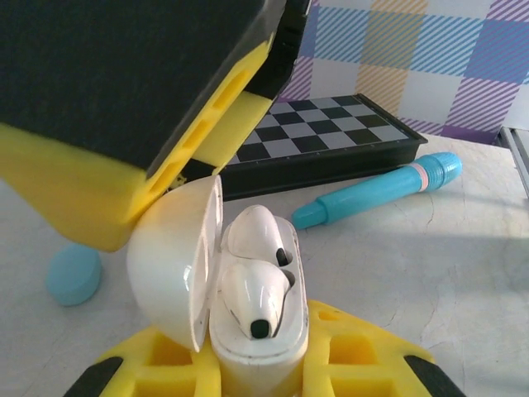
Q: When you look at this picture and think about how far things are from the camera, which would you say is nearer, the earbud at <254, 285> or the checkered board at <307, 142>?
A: The earbud
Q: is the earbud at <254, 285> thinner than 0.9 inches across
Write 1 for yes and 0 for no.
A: 1
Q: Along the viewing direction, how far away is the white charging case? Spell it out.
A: Two inches
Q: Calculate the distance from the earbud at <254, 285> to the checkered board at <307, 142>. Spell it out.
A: Fifteen inches
